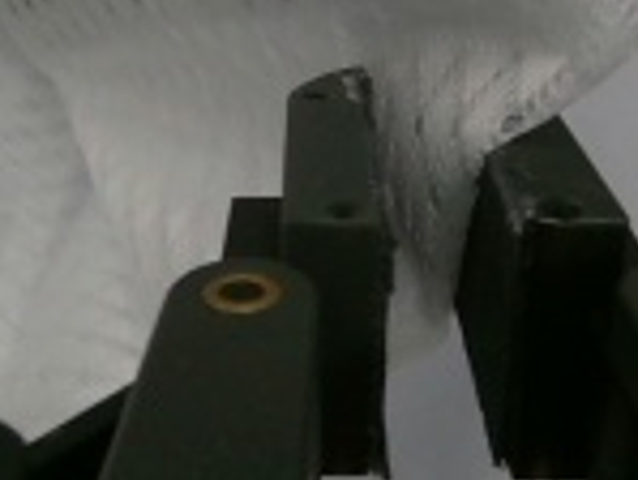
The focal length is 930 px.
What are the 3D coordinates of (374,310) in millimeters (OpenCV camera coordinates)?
(5, 6, 84)

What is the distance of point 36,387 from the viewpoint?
0.501 feet

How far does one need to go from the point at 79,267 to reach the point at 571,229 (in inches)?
4.21

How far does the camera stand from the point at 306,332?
0.07 m

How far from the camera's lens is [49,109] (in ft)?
0.58

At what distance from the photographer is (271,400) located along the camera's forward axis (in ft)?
0.21

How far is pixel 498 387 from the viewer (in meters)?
0.09

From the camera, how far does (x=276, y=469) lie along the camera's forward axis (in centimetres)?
6.0

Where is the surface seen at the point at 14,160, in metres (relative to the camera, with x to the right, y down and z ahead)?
(-0.056, -0.015, 0.172)

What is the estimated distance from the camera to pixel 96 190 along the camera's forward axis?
0.563ft

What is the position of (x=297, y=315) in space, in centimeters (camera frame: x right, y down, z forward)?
(-0.2, 0.6, 7.4)

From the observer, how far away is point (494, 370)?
3.57 inches

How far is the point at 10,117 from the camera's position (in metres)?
0.17
